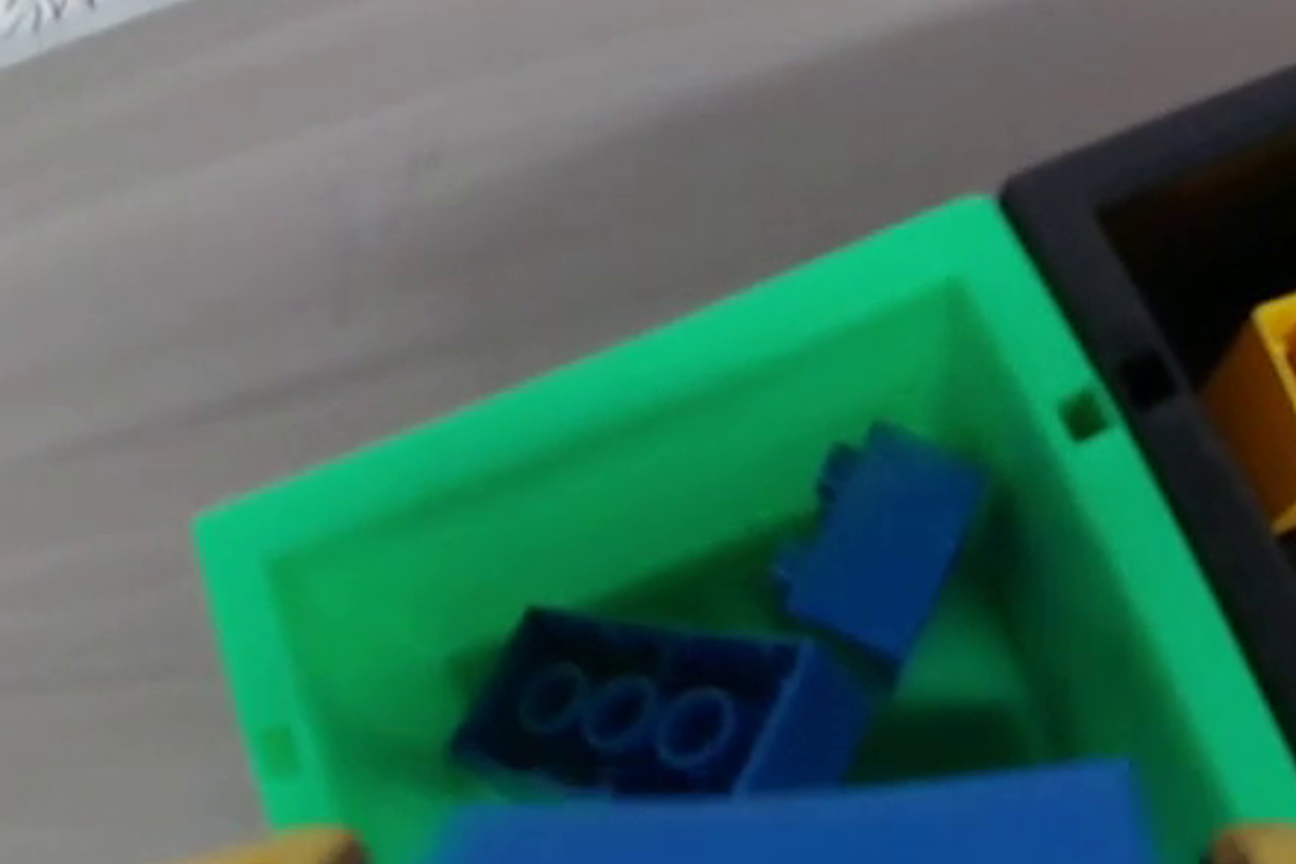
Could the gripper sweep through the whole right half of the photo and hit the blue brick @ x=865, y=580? Yes.
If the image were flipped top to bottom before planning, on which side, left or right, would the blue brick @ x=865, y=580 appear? Right.
